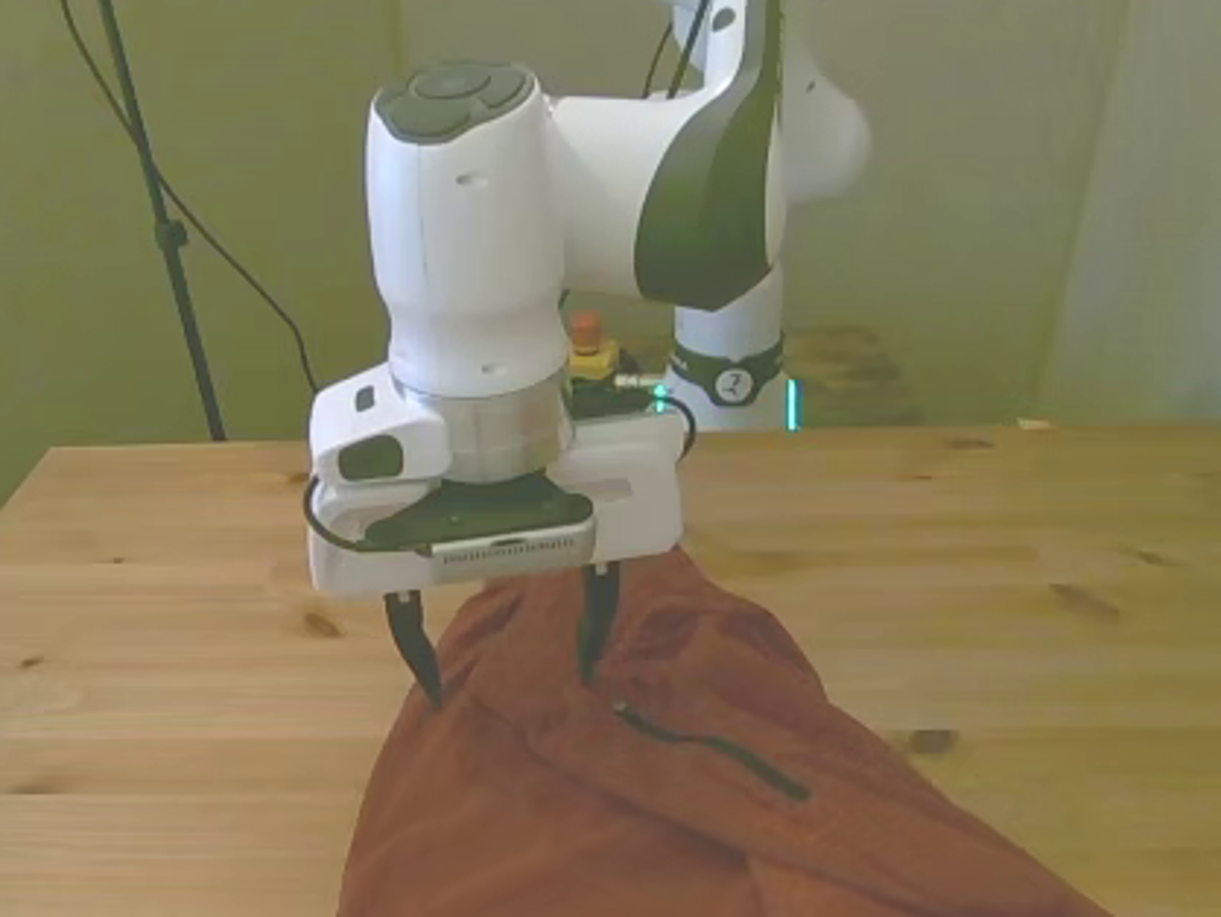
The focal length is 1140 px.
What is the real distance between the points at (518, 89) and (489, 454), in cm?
16.4
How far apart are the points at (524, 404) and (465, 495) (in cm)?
7.5
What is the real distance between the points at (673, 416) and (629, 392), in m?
0.03
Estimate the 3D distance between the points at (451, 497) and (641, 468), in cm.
10.0
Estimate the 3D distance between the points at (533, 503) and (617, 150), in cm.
18.1
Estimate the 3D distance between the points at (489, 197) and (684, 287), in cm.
11.7
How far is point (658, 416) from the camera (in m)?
0.59
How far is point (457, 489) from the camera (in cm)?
57.2
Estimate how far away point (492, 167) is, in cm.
46.9
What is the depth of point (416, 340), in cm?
52.0
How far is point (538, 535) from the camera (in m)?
0.61
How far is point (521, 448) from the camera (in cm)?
54.6
